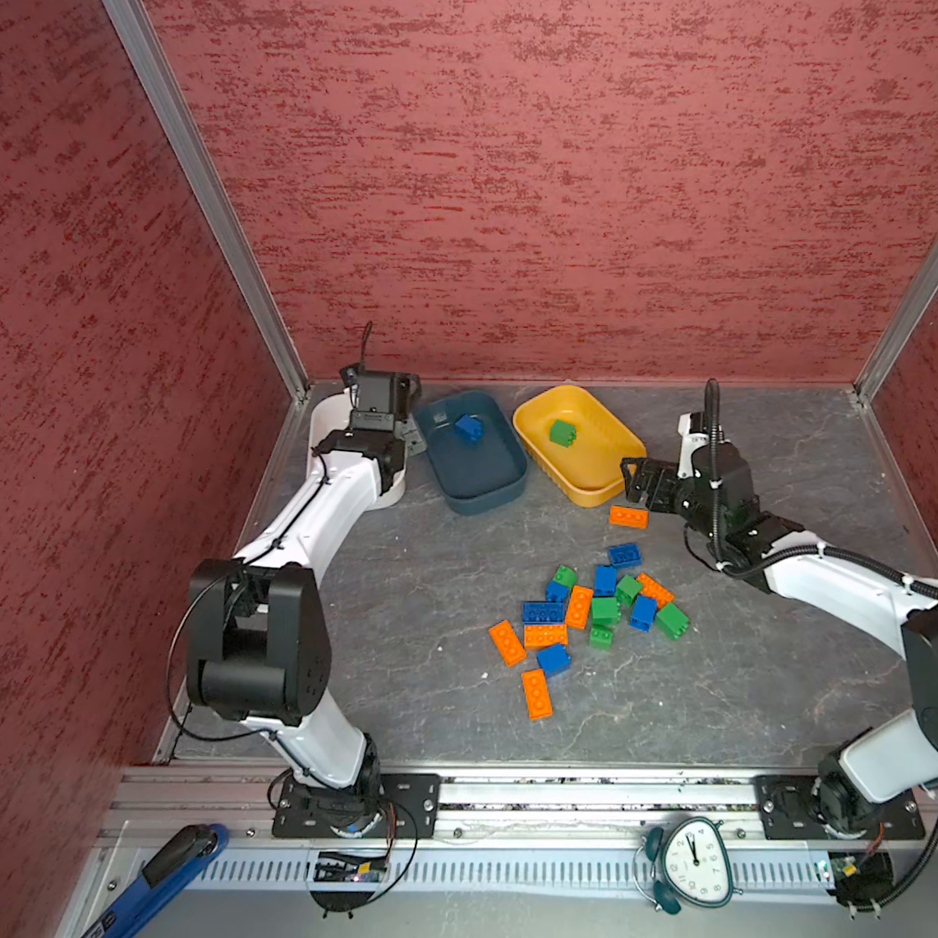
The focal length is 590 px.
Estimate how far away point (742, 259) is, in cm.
103.2
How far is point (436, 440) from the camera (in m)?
1.133
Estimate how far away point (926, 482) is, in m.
1.084
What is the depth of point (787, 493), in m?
1.074
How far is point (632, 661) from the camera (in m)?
0.882
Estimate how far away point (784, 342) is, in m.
1.185
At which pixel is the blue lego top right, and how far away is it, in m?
(621, 555), 0.975 m
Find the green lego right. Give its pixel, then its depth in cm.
(671, 618), 89.9 cm
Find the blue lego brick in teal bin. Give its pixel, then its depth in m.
(469, 428), 1.145 m
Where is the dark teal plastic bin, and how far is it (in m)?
(506, 464), 1.100 m
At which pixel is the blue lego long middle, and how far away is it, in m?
(533, 613), 0.918 m
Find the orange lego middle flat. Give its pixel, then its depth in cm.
(536, 636), 88.7 cm
